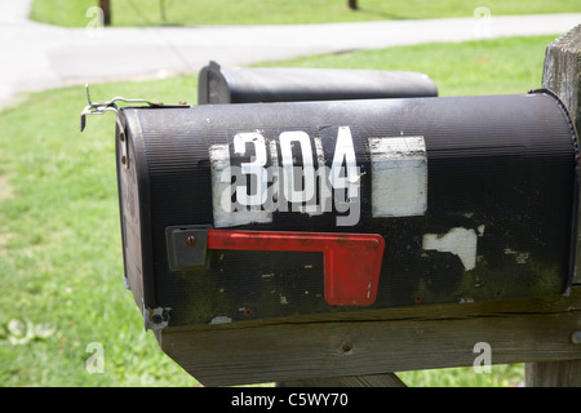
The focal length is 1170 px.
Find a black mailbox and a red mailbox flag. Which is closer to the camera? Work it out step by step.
Black mailbox: at (306, 85), depth ≈ 191.0 cm
Red mailbox flag: at (337, 258), depth ≈ 132.0 cm
Compare the depths: 132.0 < 191.0
Closer to the camera: red mailbox flag
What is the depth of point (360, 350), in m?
1.431
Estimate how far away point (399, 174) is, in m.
1.325
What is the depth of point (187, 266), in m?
1.291
